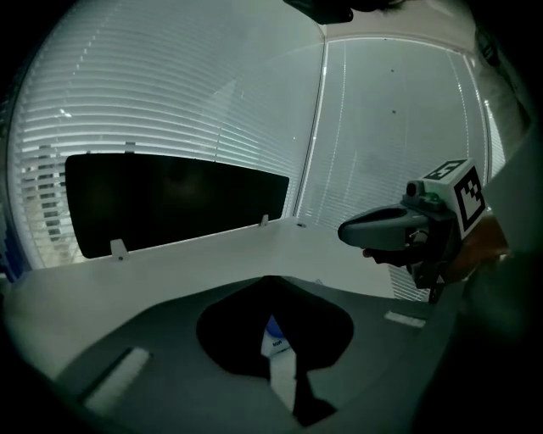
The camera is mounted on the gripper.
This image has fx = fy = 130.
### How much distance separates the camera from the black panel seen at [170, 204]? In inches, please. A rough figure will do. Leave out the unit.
11

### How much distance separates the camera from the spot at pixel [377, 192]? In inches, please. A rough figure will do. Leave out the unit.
22

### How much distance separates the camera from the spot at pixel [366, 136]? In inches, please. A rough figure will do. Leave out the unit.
21

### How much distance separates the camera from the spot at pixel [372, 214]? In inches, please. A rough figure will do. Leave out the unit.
4

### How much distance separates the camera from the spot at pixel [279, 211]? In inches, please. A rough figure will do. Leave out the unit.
26

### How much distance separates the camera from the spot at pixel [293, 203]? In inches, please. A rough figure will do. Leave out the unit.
32

